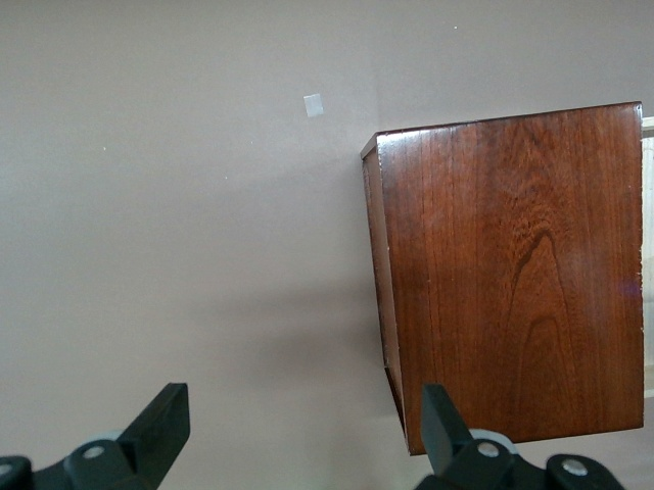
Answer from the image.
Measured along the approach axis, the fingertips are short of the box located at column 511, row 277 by 9 in.
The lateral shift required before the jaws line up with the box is 8 in right.
